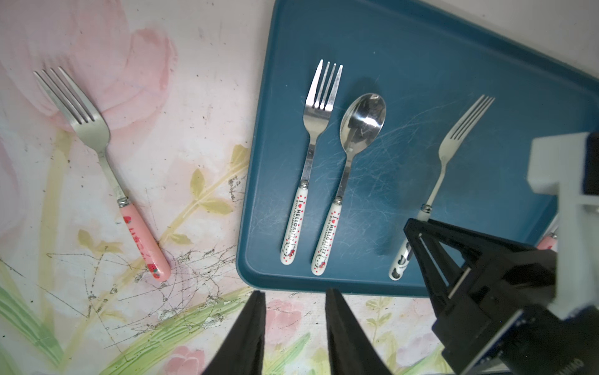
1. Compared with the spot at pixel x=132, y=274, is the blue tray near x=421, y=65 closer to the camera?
yes
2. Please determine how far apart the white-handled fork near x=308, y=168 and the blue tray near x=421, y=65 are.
12.9 cm
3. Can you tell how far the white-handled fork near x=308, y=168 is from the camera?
19.2 cm
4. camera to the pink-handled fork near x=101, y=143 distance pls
16.8 cm
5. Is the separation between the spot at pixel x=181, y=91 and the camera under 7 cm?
no
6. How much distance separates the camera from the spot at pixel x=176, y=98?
16.7 cm
